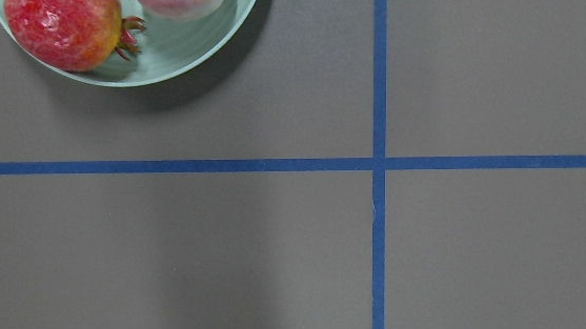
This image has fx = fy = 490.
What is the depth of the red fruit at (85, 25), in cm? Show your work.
Real size ≈ 9.4 cm
Endpoints: (8, 25), (143, 25)
Size in pixels = 143 − 8 = 135 px
Distance from the camera = focal length × real size / size in pixels = 490 × 9.4 / 135 = 34.1 cm
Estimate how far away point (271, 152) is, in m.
0.396
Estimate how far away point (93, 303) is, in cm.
40.9
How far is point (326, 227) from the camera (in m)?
0.397
